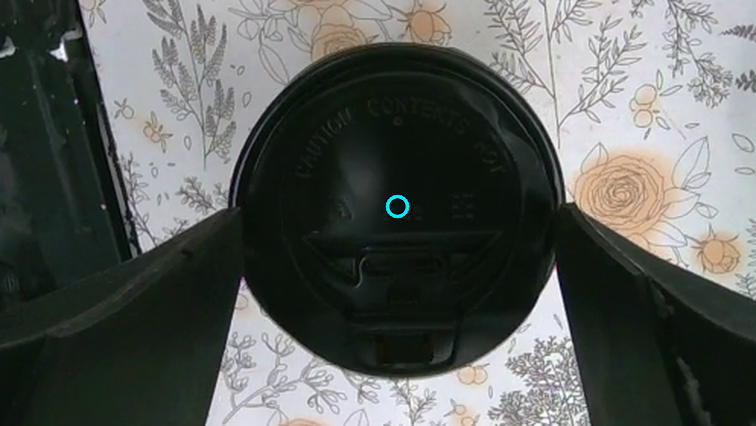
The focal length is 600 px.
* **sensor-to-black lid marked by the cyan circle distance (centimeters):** 15
